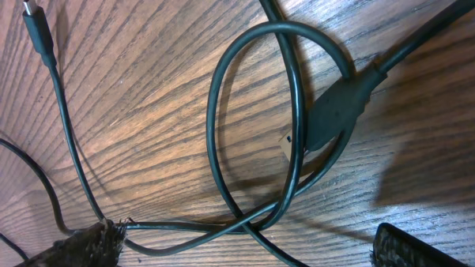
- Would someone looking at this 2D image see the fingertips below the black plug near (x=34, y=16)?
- yes
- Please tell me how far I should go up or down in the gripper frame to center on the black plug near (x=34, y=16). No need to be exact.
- up by 3 in
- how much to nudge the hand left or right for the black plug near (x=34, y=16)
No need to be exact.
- left by 5 in
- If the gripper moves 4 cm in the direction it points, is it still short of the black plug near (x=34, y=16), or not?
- yes
